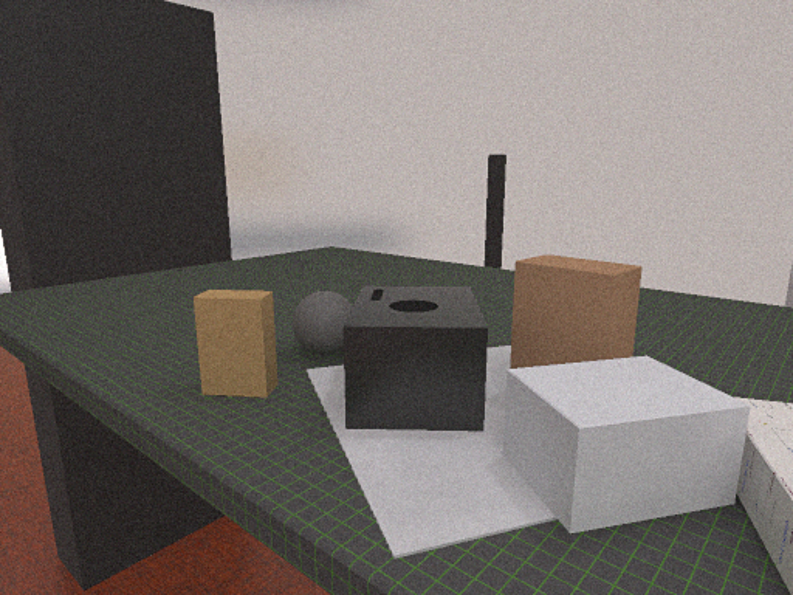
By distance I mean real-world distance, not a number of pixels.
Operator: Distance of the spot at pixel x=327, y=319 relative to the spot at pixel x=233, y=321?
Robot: 11 cm
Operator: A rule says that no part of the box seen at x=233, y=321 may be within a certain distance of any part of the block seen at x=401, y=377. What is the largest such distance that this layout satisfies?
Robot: 7 cm
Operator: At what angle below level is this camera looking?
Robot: 13 degrees
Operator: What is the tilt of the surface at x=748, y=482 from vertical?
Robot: 0 degrees
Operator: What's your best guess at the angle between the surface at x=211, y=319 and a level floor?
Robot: 90 degrees
